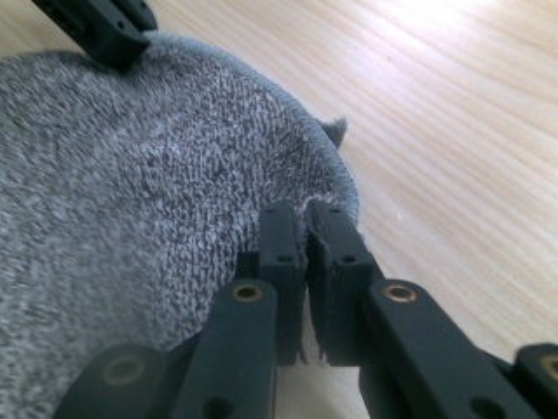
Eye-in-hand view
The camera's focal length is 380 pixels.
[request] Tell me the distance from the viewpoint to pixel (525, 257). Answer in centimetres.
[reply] 12.7 cm
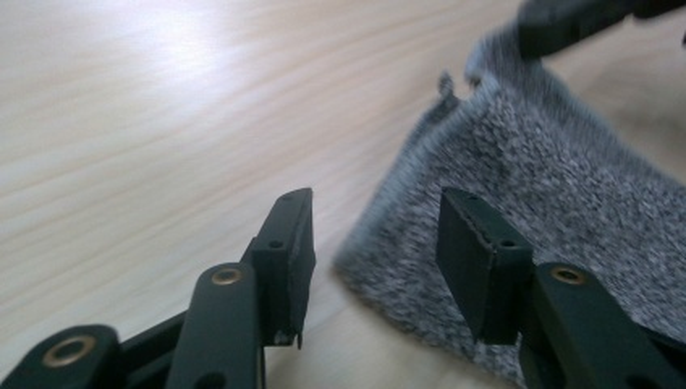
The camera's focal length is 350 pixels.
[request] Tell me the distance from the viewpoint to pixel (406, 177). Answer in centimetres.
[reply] 12.9 cm
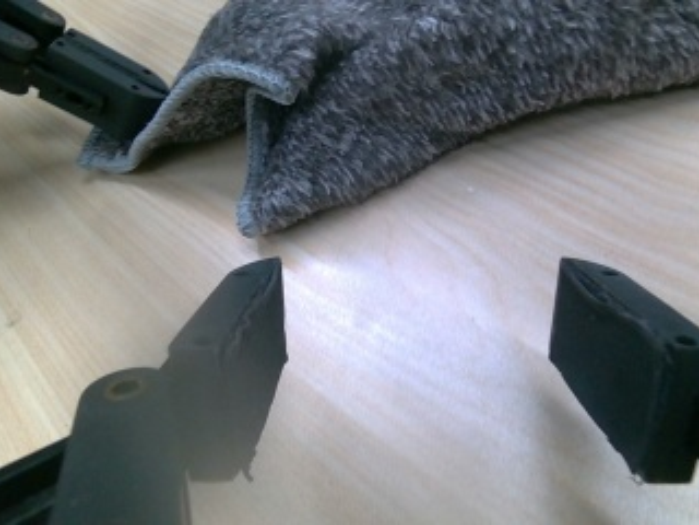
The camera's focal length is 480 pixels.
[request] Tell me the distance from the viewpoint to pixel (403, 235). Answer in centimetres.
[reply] 15.0 cm
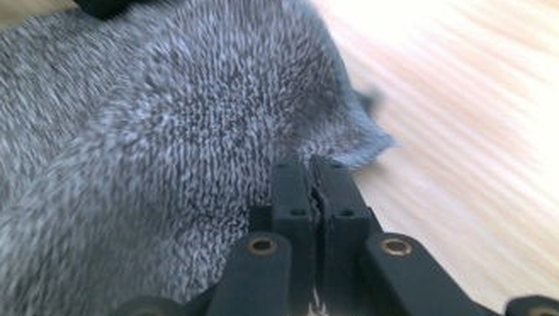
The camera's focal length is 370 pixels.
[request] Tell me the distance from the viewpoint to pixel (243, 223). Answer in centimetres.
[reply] 9.4 cm
